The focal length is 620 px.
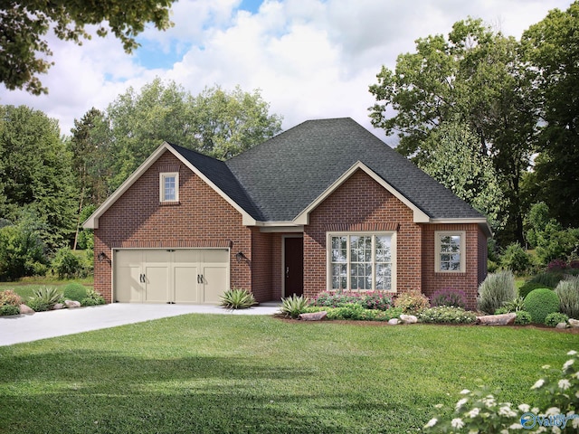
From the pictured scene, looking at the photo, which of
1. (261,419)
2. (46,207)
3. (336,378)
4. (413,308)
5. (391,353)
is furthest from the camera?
(46,207)

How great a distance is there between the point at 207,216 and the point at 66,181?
34678 mm

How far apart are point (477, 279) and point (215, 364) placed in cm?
1189

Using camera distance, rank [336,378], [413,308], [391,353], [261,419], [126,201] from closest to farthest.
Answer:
[261,419]
[336,378]
[391,353]
[413,308]
[126,201]

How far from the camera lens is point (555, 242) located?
3594 cm

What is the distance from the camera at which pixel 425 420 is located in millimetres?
7461

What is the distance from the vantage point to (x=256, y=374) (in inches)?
395

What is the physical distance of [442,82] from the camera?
4297 cm

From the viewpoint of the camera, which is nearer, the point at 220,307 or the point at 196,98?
the point at 220,307

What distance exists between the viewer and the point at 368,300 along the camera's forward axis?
62.8 feet

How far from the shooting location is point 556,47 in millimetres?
36906

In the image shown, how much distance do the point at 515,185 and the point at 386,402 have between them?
39.4 meters

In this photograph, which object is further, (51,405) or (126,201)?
(126,201)

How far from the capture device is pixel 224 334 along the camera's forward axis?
48.0ft

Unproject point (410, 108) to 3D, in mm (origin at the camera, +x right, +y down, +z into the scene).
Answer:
(8461, -7574, 43125)

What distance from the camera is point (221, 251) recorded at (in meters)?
22.5

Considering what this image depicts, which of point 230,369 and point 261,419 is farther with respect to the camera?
point 230,369

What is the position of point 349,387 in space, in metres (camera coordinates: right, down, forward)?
(0.89, 2.53, 9.14)

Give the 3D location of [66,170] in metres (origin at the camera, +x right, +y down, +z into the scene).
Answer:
(-19.38, -4.05, 53.50)

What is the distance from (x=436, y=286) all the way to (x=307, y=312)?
194 inches

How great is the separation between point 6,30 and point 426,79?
36.1 meters

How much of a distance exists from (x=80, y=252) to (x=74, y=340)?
34.9 m

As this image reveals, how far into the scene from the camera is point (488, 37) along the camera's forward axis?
4266 centimetres
